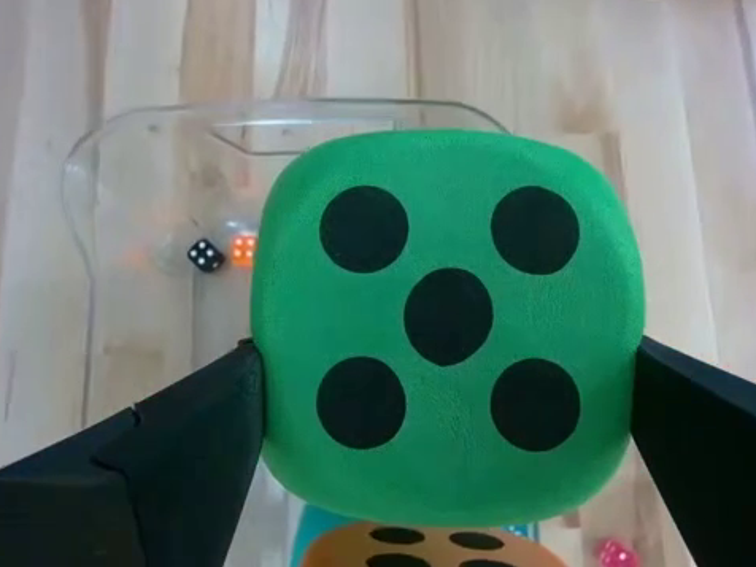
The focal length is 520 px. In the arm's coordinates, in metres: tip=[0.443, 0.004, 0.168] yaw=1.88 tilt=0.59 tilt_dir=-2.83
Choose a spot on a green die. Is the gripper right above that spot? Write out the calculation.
Green die: at (448, 291)
Spot straight below the gripper: (456, 371)
Error right in the picture ~ -0.002 m
Error up in the picture ~ 0.013 m
Picture right, in the arm's axes = (cos(yaw), sin(yaw)) = (cos(1.88), sin(1.88)) = (-0.304, 0.953)
Picture up, in the arm's axes = (-sin(yaw), cos(yaw)) = (-0.953, -0.304)
Move = error right * picture right + error up * picture up = -0.002 * (-0.304, 0.953) + 0.013 * (-0.953, -0.304) = (-0.012, -0.006) m
Goal = tip + move = (0.443, 0.004) + (-0.012, -0.006) = (0.431, -0.002) m
Length of the move = sqrt((-0.012)**2 + (-0.006)**2) = 0.013 m
Lined up (within 0.02 m)? 0.013 < 0.02, so yes
